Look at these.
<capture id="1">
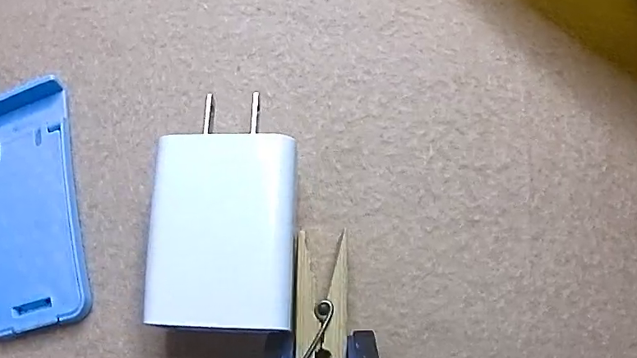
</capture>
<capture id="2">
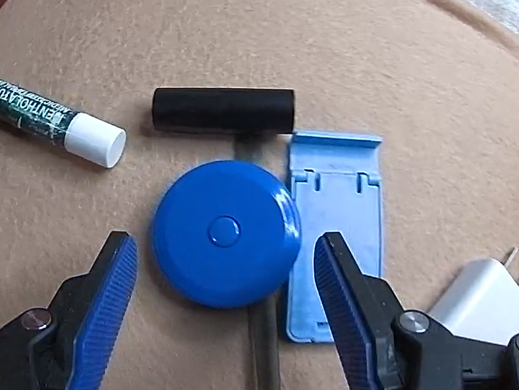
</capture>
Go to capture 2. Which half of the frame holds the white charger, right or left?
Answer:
right
